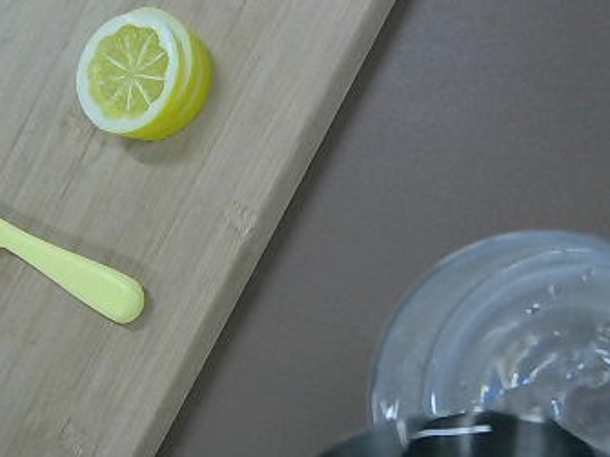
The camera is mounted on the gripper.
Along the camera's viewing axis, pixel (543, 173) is 35 centimetres out.
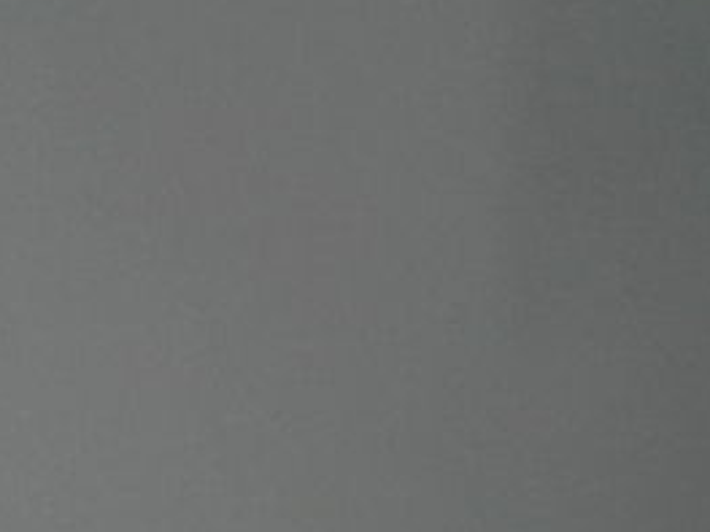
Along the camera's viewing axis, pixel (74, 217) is 33 centimetres out.
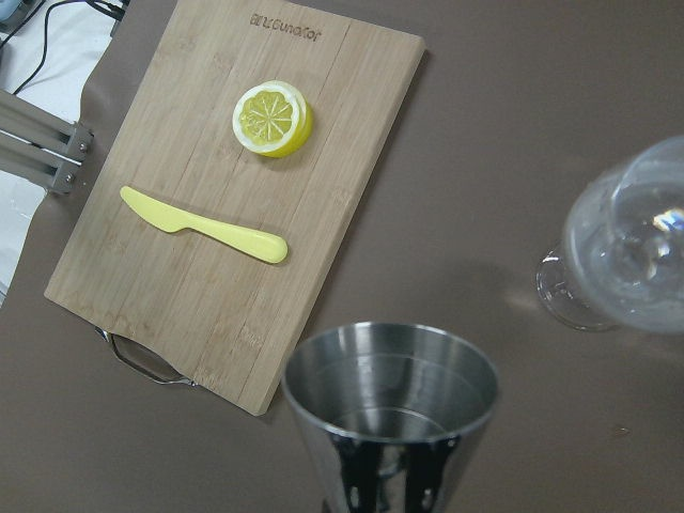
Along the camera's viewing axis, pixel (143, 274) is 43 centimetres out.
